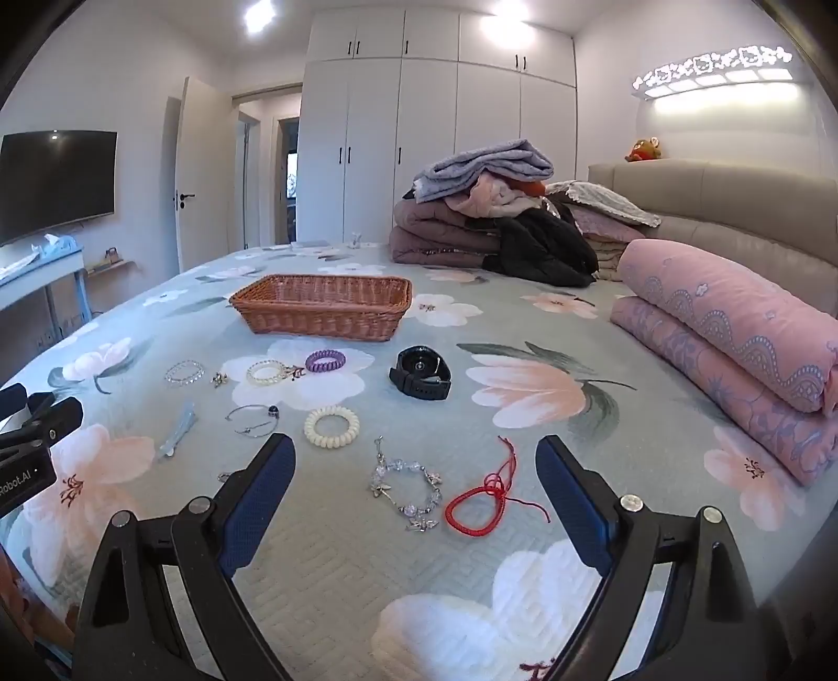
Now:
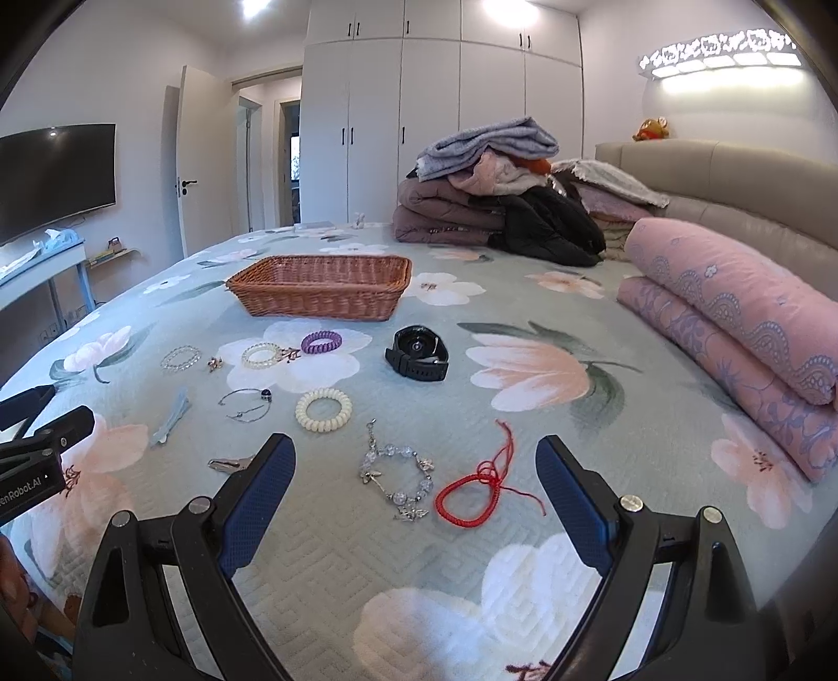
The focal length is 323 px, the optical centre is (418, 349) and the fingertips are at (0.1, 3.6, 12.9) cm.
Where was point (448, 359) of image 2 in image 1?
[450, 379]
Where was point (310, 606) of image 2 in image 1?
[327, 615]
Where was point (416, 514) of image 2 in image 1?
[427, 525]
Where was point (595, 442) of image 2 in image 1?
[592, 455]
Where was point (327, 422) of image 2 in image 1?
[336, 438]
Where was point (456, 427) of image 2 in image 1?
[461, 443]
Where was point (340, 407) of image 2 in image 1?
[347, 424]
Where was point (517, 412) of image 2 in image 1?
[517, 428]
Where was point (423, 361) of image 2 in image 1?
[426, 381]
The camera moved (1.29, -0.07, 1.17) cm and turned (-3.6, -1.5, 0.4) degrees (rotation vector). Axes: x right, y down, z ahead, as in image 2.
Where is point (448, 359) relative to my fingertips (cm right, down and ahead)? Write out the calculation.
In image 1: (450, 379)
Lens distortion: small
Corrected for the turn = (450, 379) rotated by (3.6, 1.5, -0.4) degrees = (459, 358)
Parallax in x = 459 − 448 = 11 px
Pixels from centre = 459 − 418 = 41 px
Depth = (focal length × move right − pixels from centre × move ahead) ÷ parallax = (323 × 1.29 − 41 × 1.17) ÷ 11 = (416.67 − 47.97) ÷ 11 = 368.7 ÷ 11 = 33.5 cm
Right of the camera = (x − centre x) × depth ÷ focal length = (448 − 418) × 33.5 ÷ 323 = 3.1 cm
Down from the camera = (y − centre y) × depth ÷ focal length = (359 − 349) × 33.5 ÷ 323 = 1.0 cm
Offset = (right, down, depth) − fingertips = (3.1, 1.0, 33.5) − (0.1, 3.6, 12.9) = (3.0, -2.6, 20.6) cm
Between the fingers? no
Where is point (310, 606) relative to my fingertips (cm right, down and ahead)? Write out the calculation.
In image 1: (327, 615)
Lens distortion: too large to triangulate
Depth by eye ≈ 12.4 cm
Right of the camera ≈ -5.7 cm
Down from the camera ≈ 13.6 cm
Offset = (right, down, depth) − fingertips = (-5.7, 13.6, 12.4) − (0.1, 3.6, 12.9) = (-5.8, 10.0, -0.5) cm
Between the fingers? no
